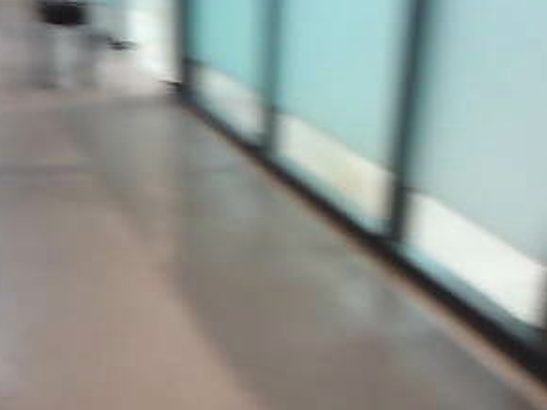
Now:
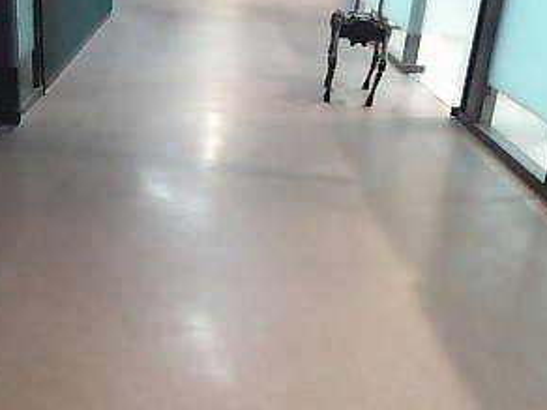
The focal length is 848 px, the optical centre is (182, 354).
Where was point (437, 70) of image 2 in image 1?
[146, 46]
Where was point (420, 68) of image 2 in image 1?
[130, 45]
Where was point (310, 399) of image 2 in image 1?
[79, 399]
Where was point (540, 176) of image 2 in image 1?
[254, 143]
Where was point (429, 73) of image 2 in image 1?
[140, 50]
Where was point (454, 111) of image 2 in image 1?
[169, 86]
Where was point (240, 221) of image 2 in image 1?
out of view
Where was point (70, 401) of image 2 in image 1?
out of view
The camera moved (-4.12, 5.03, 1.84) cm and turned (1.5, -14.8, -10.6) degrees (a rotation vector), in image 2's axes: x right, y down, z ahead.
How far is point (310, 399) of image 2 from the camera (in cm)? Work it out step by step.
Match in image 1: (79, 399)
Lens distortion: small
Corrected for the turn = (79, 399) rotated by (-1.5, 14.8, 10.6) degrees = (289, 422)
Parallax in y = 422 - 399 = 23 px
Pixels from centre = 422 - 354 = 68 px
Depth = (focal length * move down - pixels from centre * move ahead) / parallax = (848 * 5.03 - 68 * 1.84) / 23 = (4265.44 - 125.12) / 23 = 4140.32 / 23 = 180.0 cm
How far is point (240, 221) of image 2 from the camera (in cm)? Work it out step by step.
Match in image 1: out of view, so can't triangulate
Depth ~ 265.9 cm
